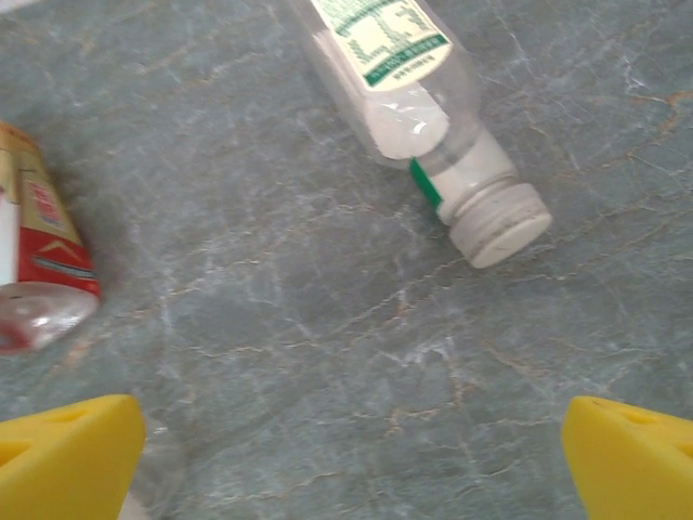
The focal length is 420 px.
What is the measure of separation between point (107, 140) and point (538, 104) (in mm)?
291

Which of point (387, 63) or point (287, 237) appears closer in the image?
point (387, 63)

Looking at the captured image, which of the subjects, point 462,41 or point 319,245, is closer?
point 319,245

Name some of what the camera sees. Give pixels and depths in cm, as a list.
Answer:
- grey marbled tabletop (282, 282): 23.3 cm

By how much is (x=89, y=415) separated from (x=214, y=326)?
6.18 inches

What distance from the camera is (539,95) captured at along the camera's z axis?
0.23m

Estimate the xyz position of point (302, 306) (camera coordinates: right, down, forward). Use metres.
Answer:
(-0.026, 0.026, 0.225)

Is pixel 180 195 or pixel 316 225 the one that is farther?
pixel 180 195

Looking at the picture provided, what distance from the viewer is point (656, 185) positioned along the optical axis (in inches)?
7.98

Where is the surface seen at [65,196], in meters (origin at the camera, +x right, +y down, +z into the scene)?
(-0.201, -0.042, 0.296)

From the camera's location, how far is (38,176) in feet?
0.87

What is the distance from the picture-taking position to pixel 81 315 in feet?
0.82

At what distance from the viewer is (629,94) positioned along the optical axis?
22.2 centimetres

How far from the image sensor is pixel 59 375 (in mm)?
247

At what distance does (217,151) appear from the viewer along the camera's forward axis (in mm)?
277

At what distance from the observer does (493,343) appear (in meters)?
0.20

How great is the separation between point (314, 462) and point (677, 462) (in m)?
0.16
